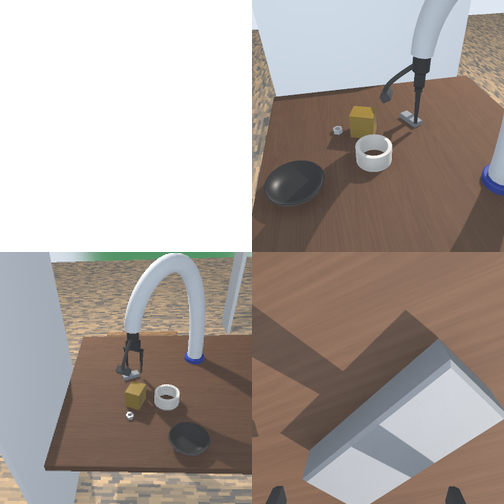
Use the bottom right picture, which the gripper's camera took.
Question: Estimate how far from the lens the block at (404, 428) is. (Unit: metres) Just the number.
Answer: 0.09

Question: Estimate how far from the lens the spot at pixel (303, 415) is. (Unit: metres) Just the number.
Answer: 0.11

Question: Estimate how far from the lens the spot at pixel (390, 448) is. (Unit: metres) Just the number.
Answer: 0.09

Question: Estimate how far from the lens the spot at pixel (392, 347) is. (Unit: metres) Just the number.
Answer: 0.09

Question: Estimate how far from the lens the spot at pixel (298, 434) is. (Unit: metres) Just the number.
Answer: 0.11

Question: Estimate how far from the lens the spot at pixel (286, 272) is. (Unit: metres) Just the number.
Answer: 0.08

